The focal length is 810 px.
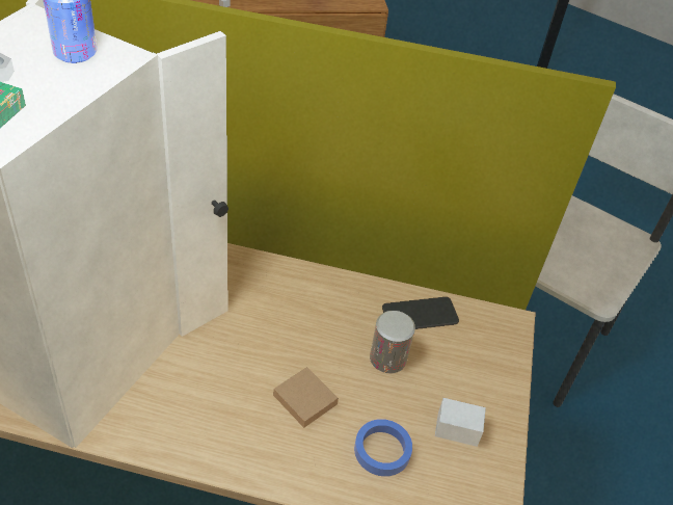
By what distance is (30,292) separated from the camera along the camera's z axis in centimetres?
111.0

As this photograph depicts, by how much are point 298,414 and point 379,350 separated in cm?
19.8

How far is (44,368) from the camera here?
4.095 feet

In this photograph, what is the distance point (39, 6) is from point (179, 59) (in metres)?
0.25

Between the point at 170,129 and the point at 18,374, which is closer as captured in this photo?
the point at 170,129

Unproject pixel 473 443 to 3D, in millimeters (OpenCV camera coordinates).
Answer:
(248, 346, 1481)

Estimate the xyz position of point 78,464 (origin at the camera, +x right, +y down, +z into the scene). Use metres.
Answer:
(-0.742, 0.611, 2.311)

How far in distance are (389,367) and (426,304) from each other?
19.8 cm

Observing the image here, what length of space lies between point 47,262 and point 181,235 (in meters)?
0.32

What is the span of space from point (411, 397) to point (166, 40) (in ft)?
2.80

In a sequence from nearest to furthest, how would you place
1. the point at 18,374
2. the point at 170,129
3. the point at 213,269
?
the point at 170,129, the point at 18,374, the point at 213,269

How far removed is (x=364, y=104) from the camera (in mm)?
1625

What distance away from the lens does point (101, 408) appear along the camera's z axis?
143.2cm

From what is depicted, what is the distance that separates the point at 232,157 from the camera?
179.8cm

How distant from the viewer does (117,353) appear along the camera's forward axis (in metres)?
1.40

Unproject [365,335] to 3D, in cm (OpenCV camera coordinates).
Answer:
(5.8, 16.7, 164.3)

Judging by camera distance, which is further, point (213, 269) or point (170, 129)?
point (213, 269)

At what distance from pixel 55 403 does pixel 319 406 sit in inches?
18.23

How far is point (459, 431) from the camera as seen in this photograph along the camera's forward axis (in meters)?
1.47

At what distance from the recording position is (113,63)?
111.8 cm

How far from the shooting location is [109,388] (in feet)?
4.68

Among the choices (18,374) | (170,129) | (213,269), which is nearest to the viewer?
(170,129)
